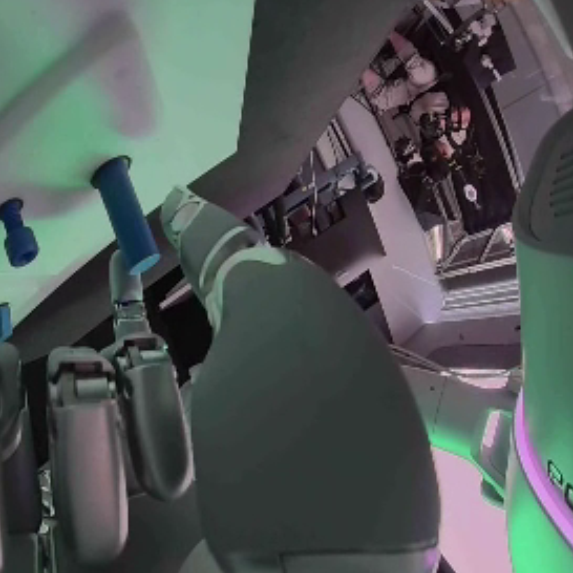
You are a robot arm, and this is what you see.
what depth is the blue cylindrical peg located at (124, 215) at
Answer: 10.7 cm
Distance of point (343, 40) from the lens?
Answer: 18.1 cm
How far off is point (320, 229) from whoever took this picture?
Answer: 157.9 cm
depth of point (43, 192)
Answer: 8.3 cm
how far away is point (343, 30) from the camera in this shot
Answer: 16.7 cm
